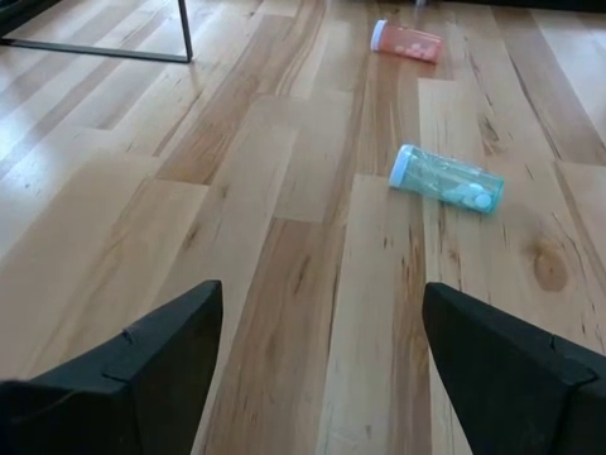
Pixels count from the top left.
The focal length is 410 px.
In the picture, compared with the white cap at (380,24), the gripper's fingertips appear lower.
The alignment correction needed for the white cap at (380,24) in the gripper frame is 69 mm right and 107 mm up.
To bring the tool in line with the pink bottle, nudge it right.
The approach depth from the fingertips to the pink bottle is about 318 mm.
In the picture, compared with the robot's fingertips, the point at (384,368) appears lower.
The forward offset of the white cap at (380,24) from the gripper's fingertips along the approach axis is 326 mm.
